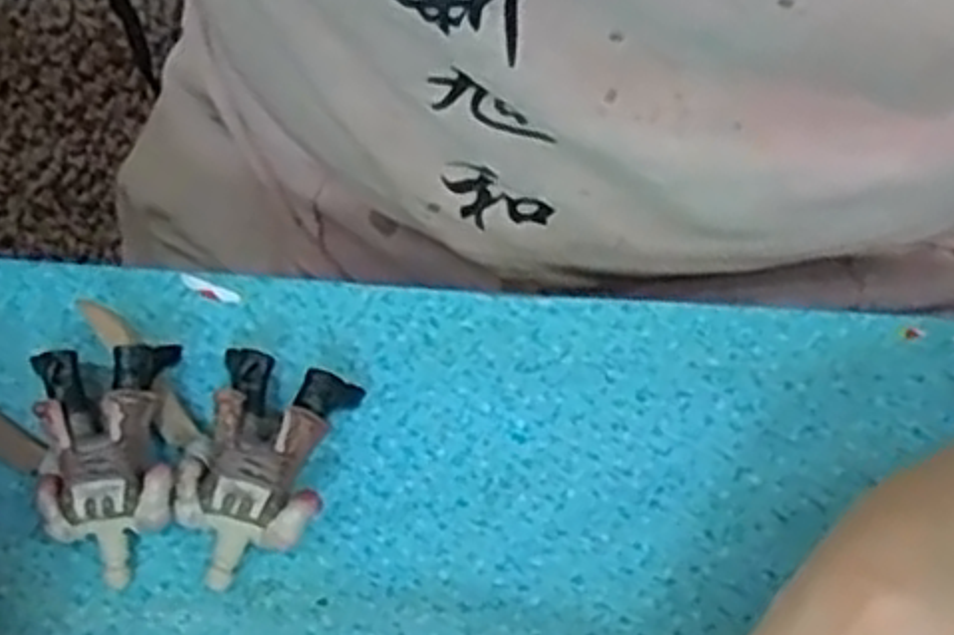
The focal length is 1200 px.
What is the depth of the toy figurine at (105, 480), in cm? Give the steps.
Edge pixels: (118, 345), (117, 588)
Real size: about 6.1 cm
Size in pixels = sqrt((118 - 117)^2 + (588 - 345)^2) = 243 px
Depth = focal length * real size / size in pixels = 1200 * 6.1 / 243 = 30.1 cm
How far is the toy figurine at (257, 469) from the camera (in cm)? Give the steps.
Edge pixels: (309, 368), (224, 590)
Real size: about 6.0 cm
Size in pixels = sqrt((309 - 224)^2 + (590 - 368)^2) = 238 px
Depth = focal length * real size / size in pixels = 1200 * 6.0 / 238 = 30.3 cm
